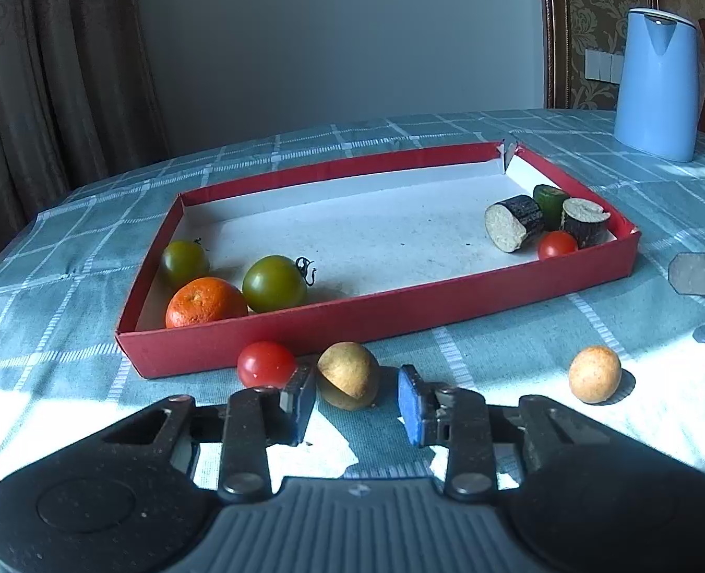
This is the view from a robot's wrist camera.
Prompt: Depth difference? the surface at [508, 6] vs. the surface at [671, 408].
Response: 708 mm

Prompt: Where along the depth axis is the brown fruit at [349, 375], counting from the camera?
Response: 155 mm

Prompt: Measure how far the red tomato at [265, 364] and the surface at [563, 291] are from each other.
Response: 170 mm

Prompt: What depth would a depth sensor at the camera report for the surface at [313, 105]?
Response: 1101 mm

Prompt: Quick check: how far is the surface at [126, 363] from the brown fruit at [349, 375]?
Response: 140 mm

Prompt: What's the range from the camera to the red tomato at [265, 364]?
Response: 167 mm

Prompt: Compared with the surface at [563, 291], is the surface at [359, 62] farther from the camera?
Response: Yes

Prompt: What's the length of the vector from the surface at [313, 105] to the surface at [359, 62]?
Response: 197 mm

